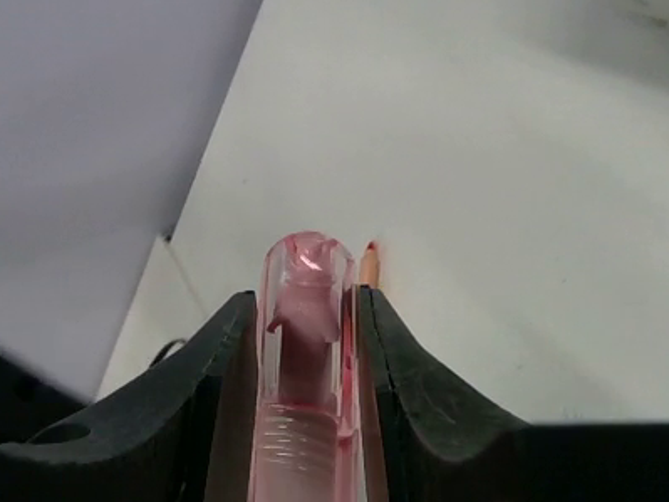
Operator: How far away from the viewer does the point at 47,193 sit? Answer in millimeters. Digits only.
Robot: 648
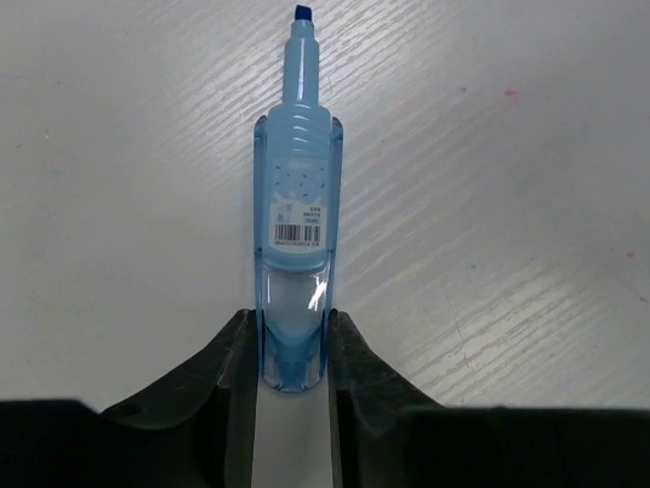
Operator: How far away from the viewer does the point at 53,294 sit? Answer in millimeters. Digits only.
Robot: 146
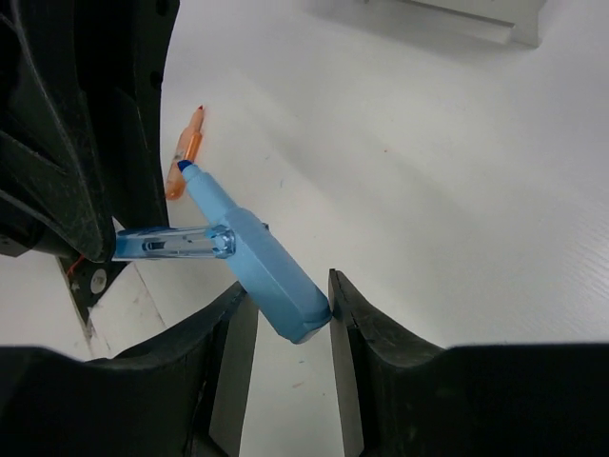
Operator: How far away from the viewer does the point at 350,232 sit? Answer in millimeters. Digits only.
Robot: 295
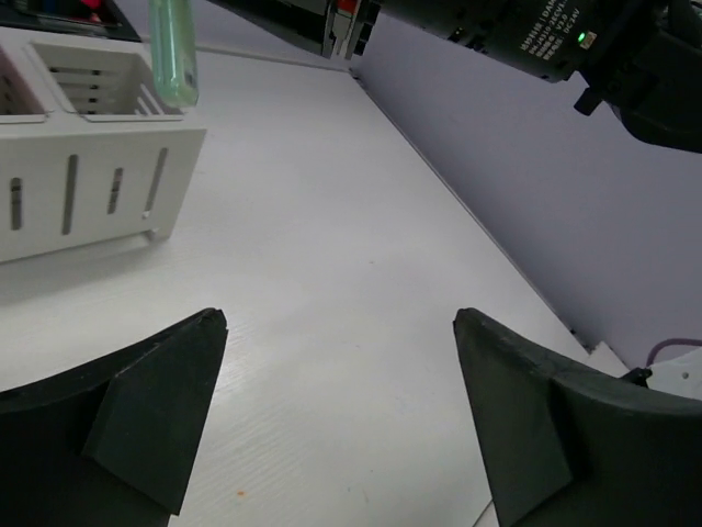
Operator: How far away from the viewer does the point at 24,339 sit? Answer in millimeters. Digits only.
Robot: 294
